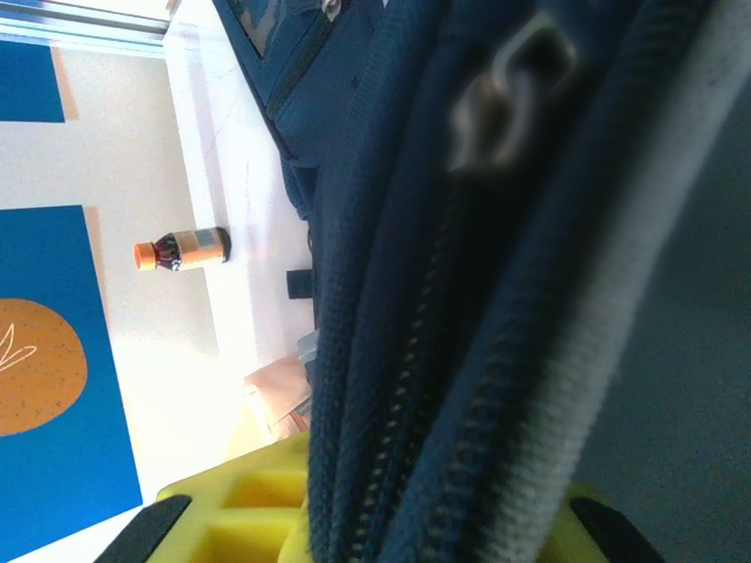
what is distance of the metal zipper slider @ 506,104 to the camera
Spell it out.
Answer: Fifty-six millimetres.
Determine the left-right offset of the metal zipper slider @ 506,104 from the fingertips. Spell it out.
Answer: Fifteen millimetres to the right.
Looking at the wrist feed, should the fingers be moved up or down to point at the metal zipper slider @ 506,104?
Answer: Up.
